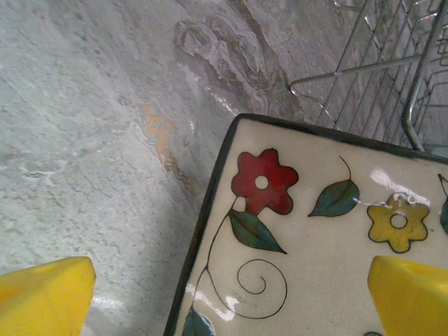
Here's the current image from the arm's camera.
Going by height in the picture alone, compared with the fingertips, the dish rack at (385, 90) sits higher.
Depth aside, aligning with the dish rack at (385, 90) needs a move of 21.4 cm to the right and 0.6 cm up.
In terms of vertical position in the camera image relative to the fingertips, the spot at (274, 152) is further up.
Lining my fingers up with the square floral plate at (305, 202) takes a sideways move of 4.4 cm to the right.
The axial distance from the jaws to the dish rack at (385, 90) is 32.1 cm.
